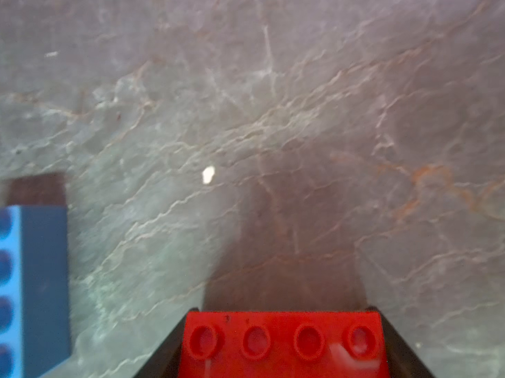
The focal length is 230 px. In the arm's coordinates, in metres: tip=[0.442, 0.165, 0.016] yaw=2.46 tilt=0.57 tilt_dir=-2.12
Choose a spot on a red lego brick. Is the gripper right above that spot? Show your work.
Red lego brick: pixel (254, 357)
Going straight down, the gripper lands at: (285, 323)
Gap right in the image ≈ -0.006 m
Gap up in the image ≈ 0.003 m
Image right, in the arm's axes = (cos(yaw), sin(yaw)) = (cos(2.46), sin(2.46)) = (-0.777, 0.630)
Image up, in the arm's axes = (-sin(yaw), cos(yaw)) = (-0.630, -0.777)
Move = gap right × image right + gap up × image up = -0.006 × (-0.777, 0.630) + 0.003 × (-0.630, -0.777) = (0.003, -0.006) m
Target = tip + move = (0.442, 0.165) + (0.003, -0.006) = (0.445, 0.159) m
Length of the move = √(0.003² + (-0.006)²) = 0.007 m
Lined up (within 0.02 m)? 0.007 < 0.02, so yes
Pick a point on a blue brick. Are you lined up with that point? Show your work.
Blue brick: pixel (11, 272)
Going straight down, the gripper lands at: (285, 323)
Gap right in the image ≈ -0.103 m
Gap up in the image ≈ 0.021 m
Image right, in the arm's axes = (cos(yaw), sin(yaw)) = (cos(2.46), sin(2.46)) = (-0.777, 0.630)
Image up, in the arm's axes = (-sin(yaw), cos(yaw)) = (-0.630, -0.777)
Move = gap right × image right + gap up × image up = -0.103 × (-0.777, 0.630) + 0.021 × (-0.630, -0.777) = (0.067, -0.081) m
Target = tip + move = (0.442, 0.165) + (0.067, -0.081) = (0.509, 0.084) m
Length of the move = √(0.067² + (-0.081)²) = 0.105 m
Lined up (within 0.02 m)? 0.105 ≥ 0.02, so no
